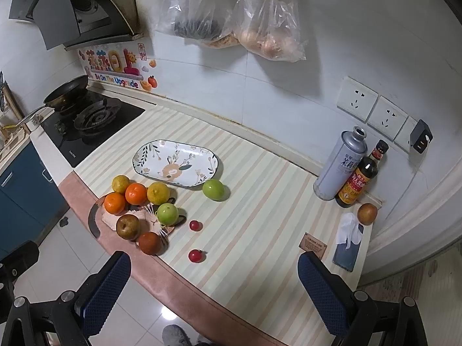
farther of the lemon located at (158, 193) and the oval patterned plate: The oval patterned plate.
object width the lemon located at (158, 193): 60 mm.
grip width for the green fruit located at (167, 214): 55 mm.
